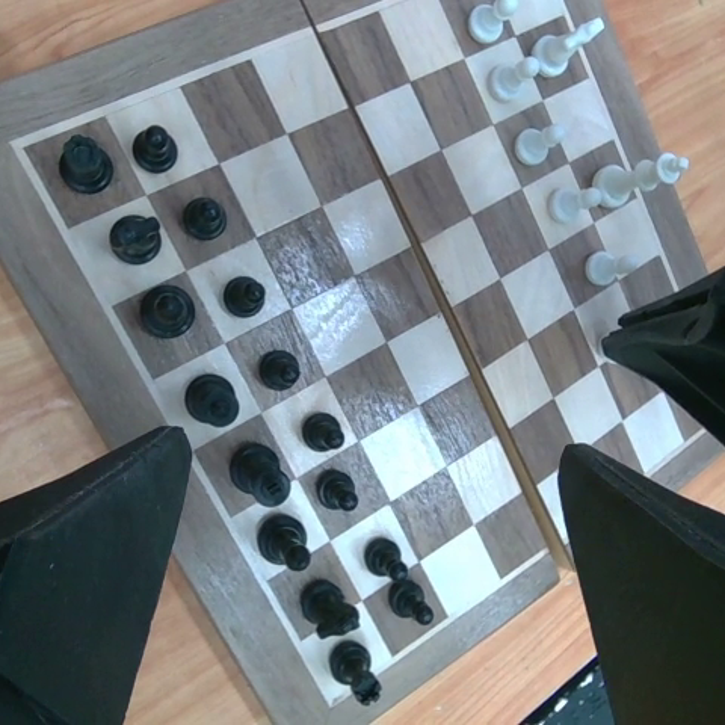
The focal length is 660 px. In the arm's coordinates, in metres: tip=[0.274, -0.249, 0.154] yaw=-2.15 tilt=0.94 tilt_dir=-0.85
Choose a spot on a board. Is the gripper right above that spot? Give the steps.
Board: pixel (231, 74)
Going straight down, the gripper lands at: (273, 420)
Error right in the image ≈ -0.022 m
Error up in the image ≈ 0.132 m
Image right, in the arm's axes = (cos(yaw), sin(yaw)) = (cos(-2.15), sin(-2.15)) = (-0.547, -0.837)
Image up, in the arm's axes = (-sin(yaw), cos(yaw)) = (0.837, -0.547)
Move = error right · image right + error up · image up = -0.022 · (-0.547, -0.837) + 0.132 · (0.837, -0.547) = (0.123, -0.054) m
Goal = tip + move = (0.274, -0.249) + (0.123, -0.054) = (0.397, -0.303) m
Length of the move = √(0.123² + (-0.054)²) = 0.134 m
Lined up (within 0.02 m)? 0.134 ≥ 0.02, so no
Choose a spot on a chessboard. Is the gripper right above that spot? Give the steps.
Chessboard: pixel (302, 287)
Going straight down, the gripper lands at: (273, 420)
Error right in the image ≈ 0.010 m
Error up in the image ≈ 0.053 m
Image right, in the arm's axes = (cos(yaw), sin(yaw)) = (cos(-2.15), sin(-2.15)) = (-0.547, -0.837)
Image up, in the arm's axes = (-sin(yaw), cos(yaw)) = (0.837, -0.547)
Move = error right · image right + error up · image up = 0.010 · (-0.547, -0.837) + 0.053 · (0.837, -0.547) = (0.039, -0.037) m
Goal = tip + move = (0.274, -0.249) + (0.039, -0.037) = (0.313, -0.286) m
Length of the move = √(0.039² + (-0.037)²) = 0.054 m
Lined up (within 0.02 m)? 0.054 ≥ 0.02, so no
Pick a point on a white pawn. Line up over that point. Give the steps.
White pawn: pixel (556, 49)
Going straight down, the gripper lands at: (273, 420)
Error right in the image ≈ 0.115 m
Error up in the image ≈ 0.162 m
Image right, in the arm's axes = (cos(yaw), sin(yaw)) = (cos(-2.15), sin(-2.15)) = (-0.547, -0.837)
Image up, in the arm's axes = (-sin(yaw), cos(yaw)) = (0.837, -0.547)
Move = error right · image right + error up · image up = 0.115 · (-0.547, -0.837) + 0.162 · (0.837, -0.547) = (0.073, -0.185) m
Goal = tip + move = (0.274, -0.249) + (0.073, -0.185) = (0.347, -0.434) m
Length of the move = √(0.073² + (-0.185)²) = 0.199 m
Lined up to begin with (within 0.02 m)? 0.199 ≥ 0.02, so no
